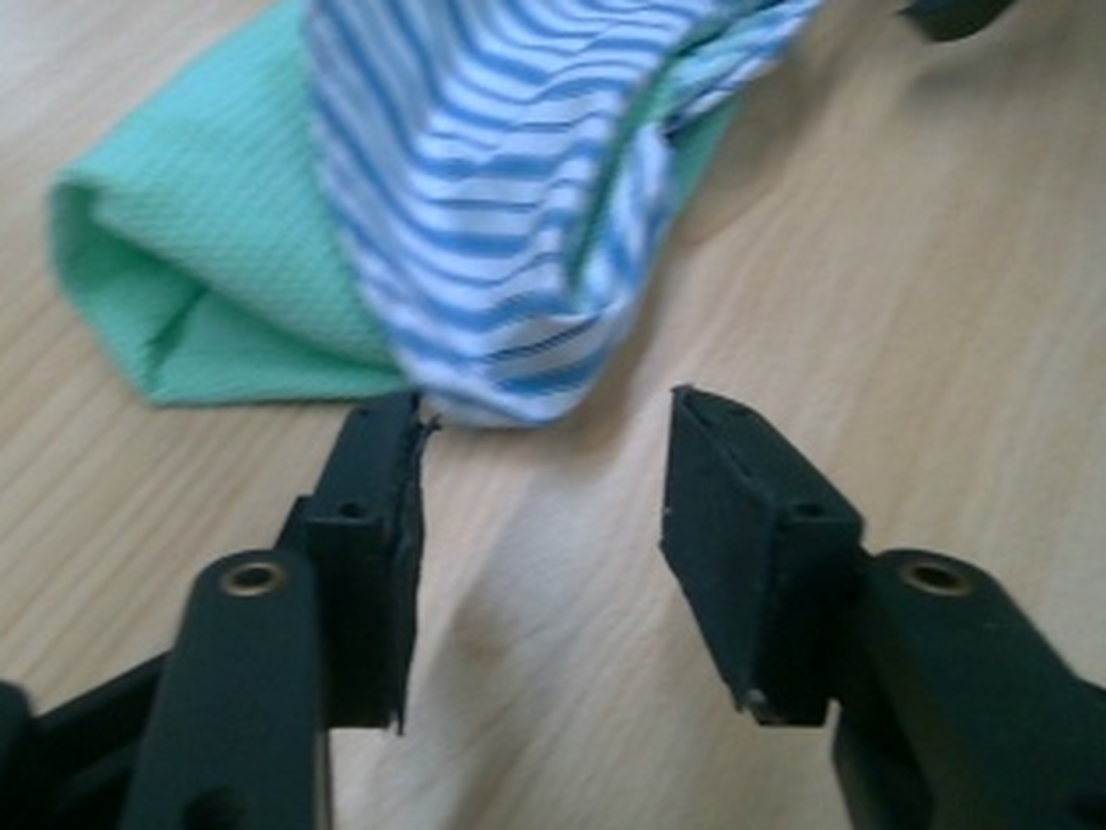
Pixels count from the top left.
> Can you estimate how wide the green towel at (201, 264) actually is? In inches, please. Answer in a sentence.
I'd put it at 2.3in.
